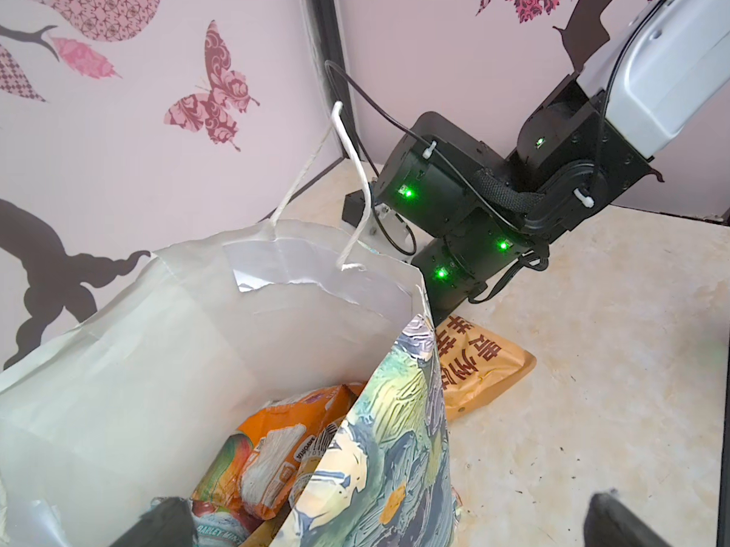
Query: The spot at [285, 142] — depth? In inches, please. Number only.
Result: 33.4
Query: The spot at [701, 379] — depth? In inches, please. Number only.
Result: 15.5
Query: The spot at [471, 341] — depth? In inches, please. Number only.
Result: 16.9
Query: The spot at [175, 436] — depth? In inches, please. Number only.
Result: 12.1
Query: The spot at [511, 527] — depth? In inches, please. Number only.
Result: 13.1
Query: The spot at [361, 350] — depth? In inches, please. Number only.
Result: 12.1
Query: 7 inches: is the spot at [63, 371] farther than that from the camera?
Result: yes
